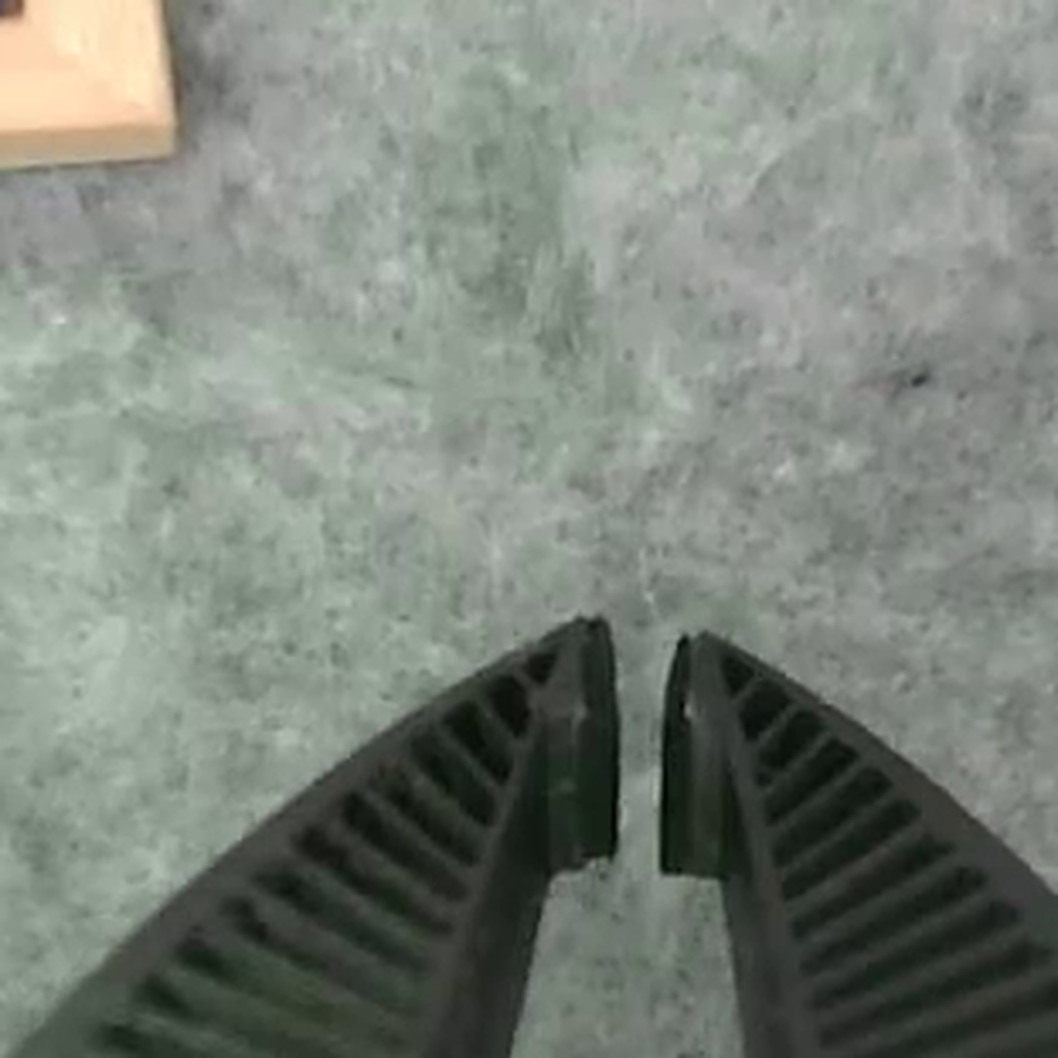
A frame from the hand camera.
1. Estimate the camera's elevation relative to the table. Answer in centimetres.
14.0
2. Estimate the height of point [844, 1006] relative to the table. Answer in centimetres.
5.4
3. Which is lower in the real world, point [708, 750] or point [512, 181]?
point [512, 181]
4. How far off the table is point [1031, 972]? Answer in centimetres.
5.5
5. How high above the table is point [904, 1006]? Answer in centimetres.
5.4
